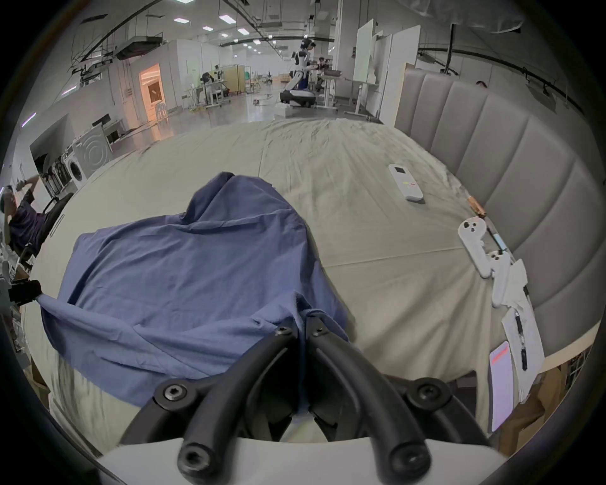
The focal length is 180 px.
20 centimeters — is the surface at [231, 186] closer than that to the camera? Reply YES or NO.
NO.

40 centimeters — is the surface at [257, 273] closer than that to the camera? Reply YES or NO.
YES.

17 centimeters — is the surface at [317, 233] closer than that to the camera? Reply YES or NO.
NO.

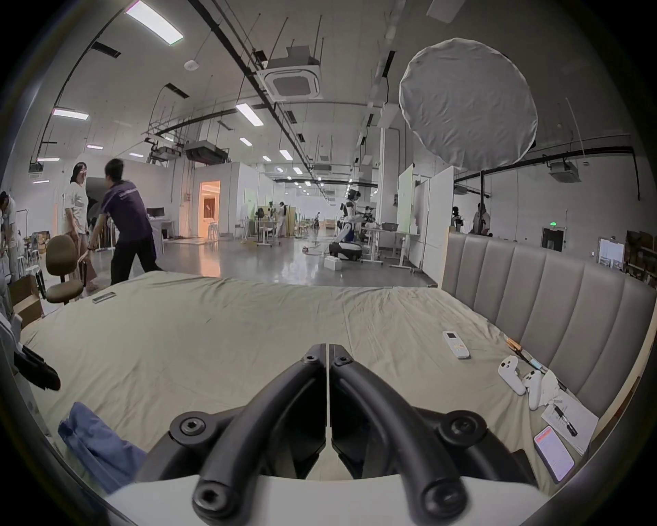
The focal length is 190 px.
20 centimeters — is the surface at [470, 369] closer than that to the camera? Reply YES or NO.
NO.

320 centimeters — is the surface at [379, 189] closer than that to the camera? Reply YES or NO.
NO.

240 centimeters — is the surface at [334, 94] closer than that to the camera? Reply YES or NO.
NO.

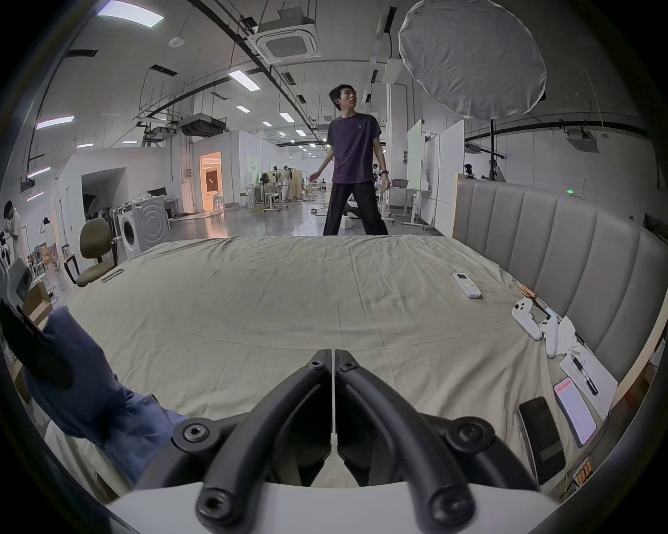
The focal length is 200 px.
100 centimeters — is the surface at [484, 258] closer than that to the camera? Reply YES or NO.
YES.

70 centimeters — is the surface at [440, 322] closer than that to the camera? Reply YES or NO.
YES.

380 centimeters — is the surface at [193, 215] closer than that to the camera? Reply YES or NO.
NO.

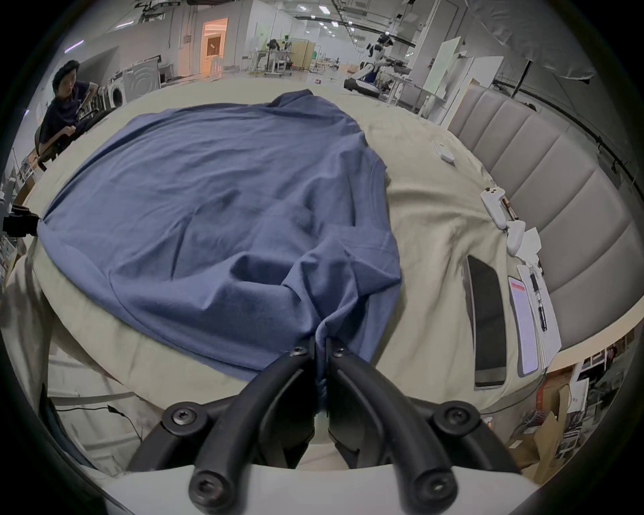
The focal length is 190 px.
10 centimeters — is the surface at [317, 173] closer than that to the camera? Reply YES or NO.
NO.

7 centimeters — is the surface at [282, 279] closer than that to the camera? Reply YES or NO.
NO.

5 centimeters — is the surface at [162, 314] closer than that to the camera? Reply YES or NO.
NO.

